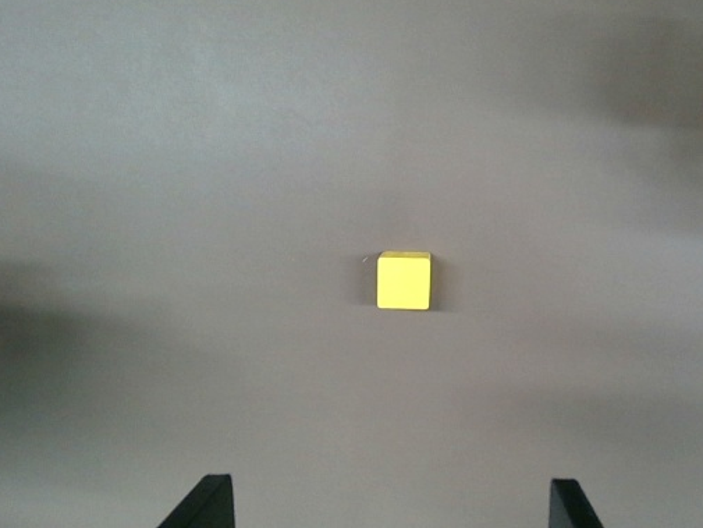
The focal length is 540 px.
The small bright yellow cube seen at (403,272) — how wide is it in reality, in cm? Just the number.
4.9
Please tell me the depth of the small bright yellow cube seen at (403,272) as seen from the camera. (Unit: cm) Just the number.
51.0
